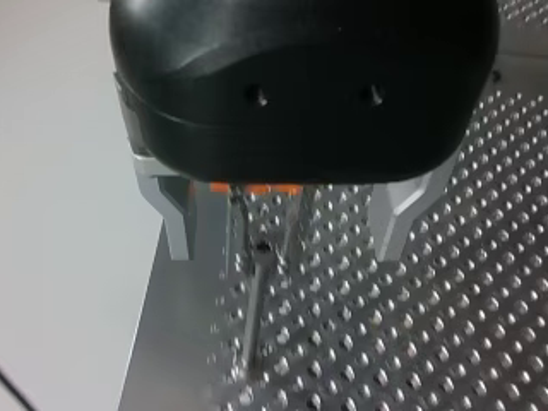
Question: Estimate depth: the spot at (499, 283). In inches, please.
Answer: 14.6 in

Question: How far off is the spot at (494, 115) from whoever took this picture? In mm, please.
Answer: 493 mm

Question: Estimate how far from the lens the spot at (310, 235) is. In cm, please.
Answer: 38.4 cm

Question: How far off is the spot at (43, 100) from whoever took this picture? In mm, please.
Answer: 464 mm

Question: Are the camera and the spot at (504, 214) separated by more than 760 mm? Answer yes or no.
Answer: No

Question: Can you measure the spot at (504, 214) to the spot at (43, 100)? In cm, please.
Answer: 40.2 cm

